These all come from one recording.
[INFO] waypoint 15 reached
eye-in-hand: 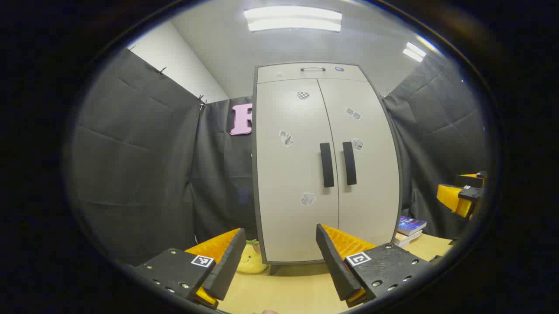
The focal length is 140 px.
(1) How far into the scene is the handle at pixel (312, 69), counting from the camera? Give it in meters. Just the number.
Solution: 0.520
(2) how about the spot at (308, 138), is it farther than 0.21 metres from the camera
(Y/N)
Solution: Y.
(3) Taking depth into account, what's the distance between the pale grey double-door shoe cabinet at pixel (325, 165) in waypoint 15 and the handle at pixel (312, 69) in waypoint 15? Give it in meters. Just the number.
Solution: 0.522
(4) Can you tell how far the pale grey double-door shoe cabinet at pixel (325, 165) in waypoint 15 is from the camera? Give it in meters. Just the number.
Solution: 0.409
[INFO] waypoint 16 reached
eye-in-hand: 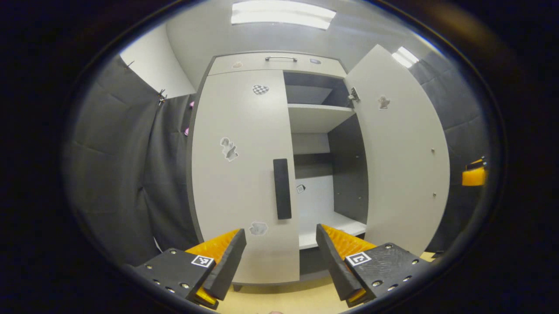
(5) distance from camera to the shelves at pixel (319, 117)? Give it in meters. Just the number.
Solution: 0.480
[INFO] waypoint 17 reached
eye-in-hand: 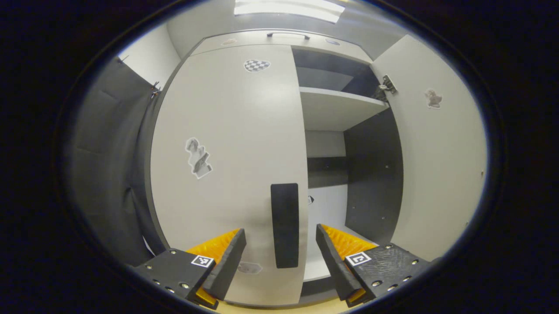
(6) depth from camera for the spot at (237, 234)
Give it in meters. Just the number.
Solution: 0.124
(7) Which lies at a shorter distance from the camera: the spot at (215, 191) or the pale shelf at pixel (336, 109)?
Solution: spot at (215, 191)
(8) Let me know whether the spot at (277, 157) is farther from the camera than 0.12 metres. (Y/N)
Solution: Y.
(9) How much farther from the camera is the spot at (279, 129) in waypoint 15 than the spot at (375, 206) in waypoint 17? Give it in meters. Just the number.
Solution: 0.157
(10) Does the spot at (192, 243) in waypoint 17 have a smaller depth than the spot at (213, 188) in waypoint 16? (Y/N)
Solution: Y.
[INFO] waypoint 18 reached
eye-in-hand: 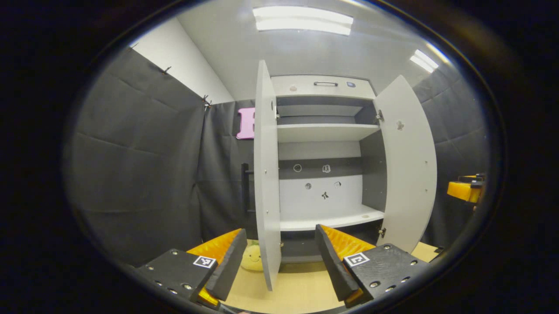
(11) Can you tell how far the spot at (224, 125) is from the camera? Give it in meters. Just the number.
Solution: 0.517
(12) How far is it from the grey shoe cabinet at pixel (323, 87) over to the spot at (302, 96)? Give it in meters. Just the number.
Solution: 0.055
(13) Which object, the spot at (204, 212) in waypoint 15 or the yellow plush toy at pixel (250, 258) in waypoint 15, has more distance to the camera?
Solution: spot at (204, 212) in waypoint 15
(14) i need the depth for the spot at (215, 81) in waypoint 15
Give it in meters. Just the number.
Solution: 2.009
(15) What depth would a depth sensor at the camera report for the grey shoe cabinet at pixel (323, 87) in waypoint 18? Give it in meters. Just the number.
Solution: 0.252
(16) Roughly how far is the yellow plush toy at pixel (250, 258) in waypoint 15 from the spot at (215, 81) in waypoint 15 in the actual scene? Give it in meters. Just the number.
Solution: 2.835
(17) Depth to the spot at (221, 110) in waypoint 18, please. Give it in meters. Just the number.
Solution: 0.525
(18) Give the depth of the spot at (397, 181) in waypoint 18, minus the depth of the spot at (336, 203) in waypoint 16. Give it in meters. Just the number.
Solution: -0.425
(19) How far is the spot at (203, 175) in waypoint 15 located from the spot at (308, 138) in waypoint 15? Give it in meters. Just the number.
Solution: 0.907
